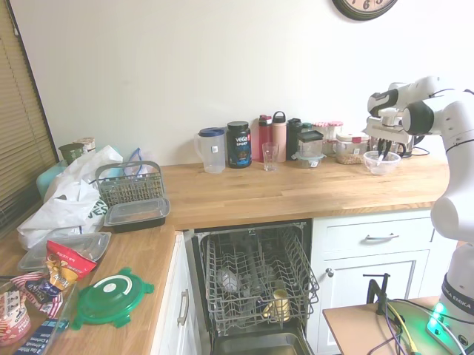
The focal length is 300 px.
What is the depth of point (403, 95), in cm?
101.1
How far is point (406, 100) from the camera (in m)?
1.002
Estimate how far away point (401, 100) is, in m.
1.017
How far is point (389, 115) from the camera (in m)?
1.207
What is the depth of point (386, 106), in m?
1.091
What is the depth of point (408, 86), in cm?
100.1
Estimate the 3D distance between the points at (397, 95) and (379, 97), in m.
0.122
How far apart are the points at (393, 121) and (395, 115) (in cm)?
9.3
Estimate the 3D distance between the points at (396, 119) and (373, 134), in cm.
12.8
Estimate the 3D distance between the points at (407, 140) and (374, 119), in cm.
17.3
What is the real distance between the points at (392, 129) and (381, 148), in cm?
10.3
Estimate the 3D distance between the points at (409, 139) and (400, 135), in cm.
4.2
